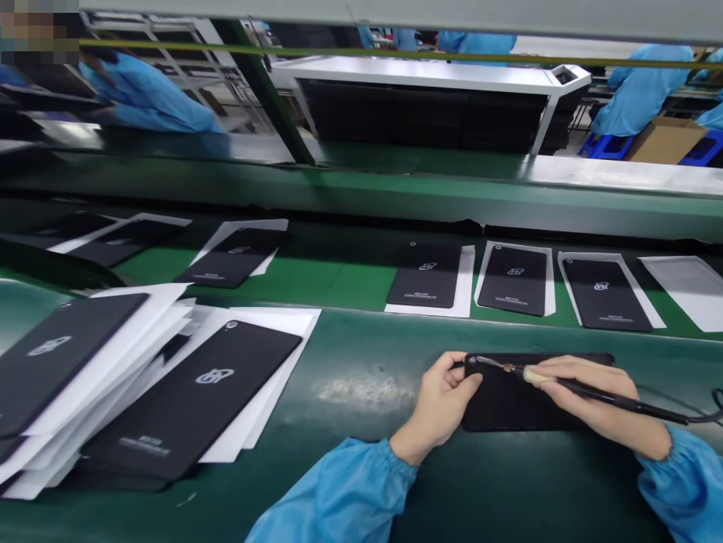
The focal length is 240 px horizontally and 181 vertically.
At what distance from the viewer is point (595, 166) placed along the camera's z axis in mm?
667

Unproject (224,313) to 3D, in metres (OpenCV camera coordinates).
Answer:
(-0.212, 0.093, 0.523)

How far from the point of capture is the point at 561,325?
328mm

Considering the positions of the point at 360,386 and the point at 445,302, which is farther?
the point at 445,302

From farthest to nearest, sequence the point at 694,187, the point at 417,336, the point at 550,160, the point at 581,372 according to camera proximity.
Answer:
the point at 550,160 → the point at 694,187 → the point at 417,336 → the point at 581,372

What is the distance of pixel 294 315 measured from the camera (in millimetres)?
484

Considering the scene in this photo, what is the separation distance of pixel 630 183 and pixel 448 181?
62.3 cm

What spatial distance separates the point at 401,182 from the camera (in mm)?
763

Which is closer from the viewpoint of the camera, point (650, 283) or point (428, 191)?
point (650, 283)

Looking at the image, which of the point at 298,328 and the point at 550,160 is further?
the point at 550,160

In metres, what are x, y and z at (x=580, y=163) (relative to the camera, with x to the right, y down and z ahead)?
(0.844, -0.590, 0.722)

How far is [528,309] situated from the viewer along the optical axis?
0.361 m

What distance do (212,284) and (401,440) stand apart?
50.9cm

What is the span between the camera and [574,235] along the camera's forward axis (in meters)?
0.454

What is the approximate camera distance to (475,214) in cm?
57.0

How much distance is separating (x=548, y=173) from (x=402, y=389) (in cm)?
98.8

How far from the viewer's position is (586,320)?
1.037 feet

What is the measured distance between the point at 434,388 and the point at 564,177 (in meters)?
0.937

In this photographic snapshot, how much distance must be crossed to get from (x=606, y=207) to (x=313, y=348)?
0.811 metres

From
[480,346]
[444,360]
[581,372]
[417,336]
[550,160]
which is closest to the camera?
[581,372]

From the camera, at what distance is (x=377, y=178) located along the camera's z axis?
80.8cm

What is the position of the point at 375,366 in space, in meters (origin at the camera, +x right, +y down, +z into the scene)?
(0.021, 0.189, 0.384)

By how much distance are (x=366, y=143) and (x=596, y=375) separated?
1255mm
